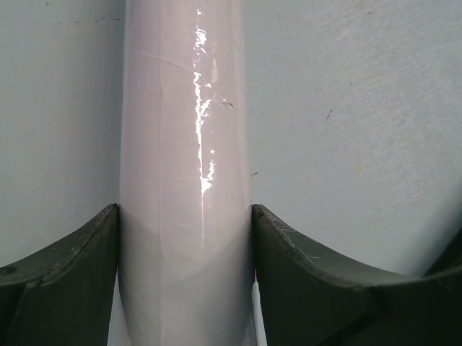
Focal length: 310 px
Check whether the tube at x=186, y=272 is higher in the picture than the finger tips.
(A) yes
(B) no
(B)
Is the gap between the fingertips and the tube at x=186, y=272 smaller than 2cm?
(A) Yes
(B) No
(B)
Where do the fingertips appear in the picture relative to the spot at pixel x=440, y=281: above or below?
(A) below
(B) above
(B)
